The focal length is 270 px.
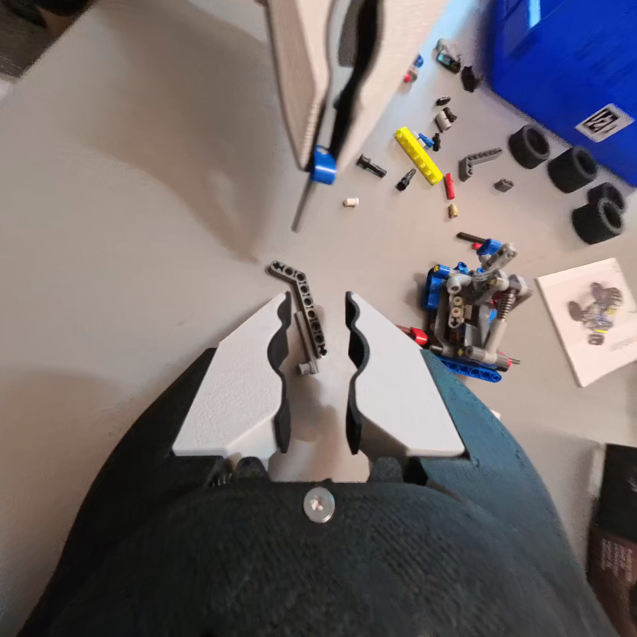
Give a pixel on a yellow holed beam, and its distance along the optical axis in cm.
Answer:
(418, 155), 22.5 cm

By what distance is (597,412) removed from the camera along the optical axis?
24.1cm

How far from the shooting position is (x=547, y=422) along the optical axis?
0.219 m

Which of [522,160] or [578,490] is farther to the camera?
[522,160]

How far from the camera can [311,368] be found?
0.524 feet

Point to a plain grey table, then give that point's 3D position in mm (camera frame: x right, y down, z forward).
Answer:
(120, 206), at (-110, -62, 148)

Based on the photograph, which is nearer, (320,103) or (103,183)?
(320,103)

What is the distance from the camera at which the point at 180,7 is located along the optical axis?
186 millimetres

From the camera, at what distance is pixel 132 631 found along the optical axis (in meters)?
0.037

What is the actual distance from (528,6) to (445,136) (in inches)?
5.73

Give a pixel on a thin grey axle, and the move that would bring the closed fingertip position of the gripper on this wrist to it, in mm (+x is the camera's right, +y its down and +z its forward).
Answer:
(304, 207), offset (-7, -37, -29)

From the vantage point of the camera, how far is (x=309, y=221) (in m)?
0.186

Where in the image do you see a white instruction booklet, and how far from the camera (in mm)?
[593, 317], 264 mm

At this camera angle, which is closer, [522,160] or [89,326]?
[89,326]

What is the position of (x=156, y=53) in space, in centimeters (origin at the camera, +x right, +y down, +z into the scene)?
(-10.5, -17.2, 17.4)

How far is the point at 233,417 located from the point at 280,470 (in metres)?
0.097

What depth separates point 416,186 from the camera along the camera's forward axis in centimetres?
22.7

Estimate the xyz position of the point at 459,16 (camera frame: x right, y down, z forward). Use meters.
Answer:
(0.161, -0.346, 0.306)

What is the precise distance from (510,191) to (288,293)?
274mm

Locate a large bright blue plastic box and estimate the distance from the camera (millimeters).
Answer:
(565, 58), 254 millimeters

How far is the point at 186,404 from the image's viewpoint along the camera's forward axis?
0.073 meters

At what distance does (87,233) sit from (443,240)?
242mm

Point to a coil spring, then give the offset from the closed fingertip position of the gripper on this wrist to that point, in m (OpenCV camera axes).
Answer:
(506, 307), offset (0.110, 0.008, 0.004)
